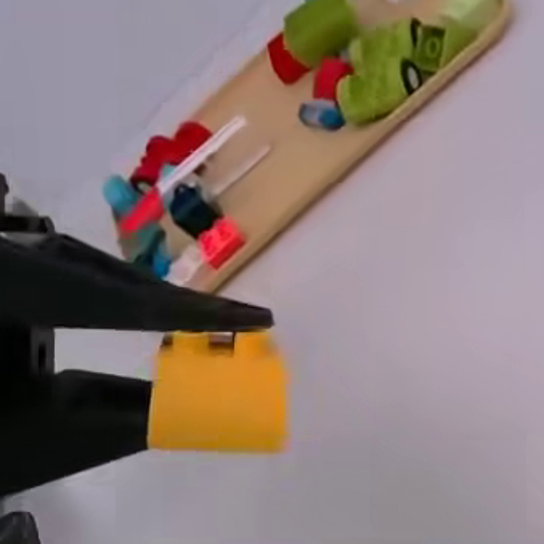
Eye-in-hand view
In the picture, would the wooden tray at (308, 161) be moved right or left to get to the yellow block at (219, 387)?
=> left
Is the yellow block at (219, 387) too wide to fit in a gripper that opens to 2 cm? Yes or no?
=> yes
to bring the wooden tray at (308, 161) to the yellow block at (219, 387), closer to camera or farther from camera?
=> closer
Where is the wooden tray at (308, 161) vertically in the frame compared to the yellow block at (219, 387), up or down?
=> up
